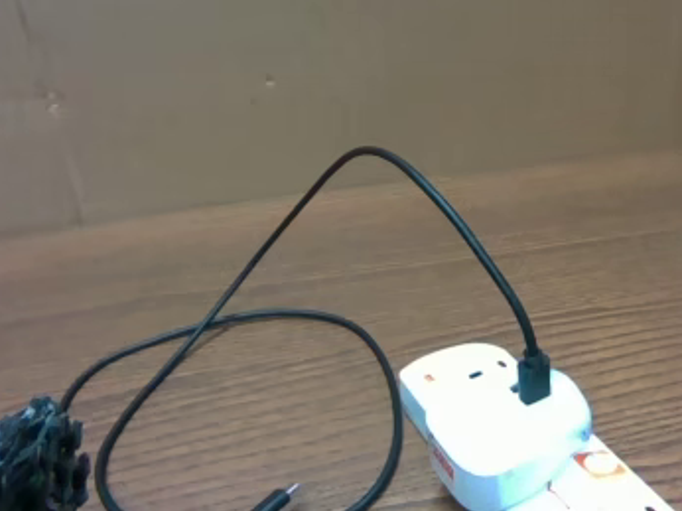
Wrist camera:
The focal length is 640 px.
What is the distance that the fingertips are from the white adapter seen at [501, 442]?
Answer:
7.3 in
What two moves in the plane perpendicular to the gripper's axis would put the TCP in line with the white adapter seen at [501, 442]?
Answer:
right by 1.6 in and down by 5.0 in
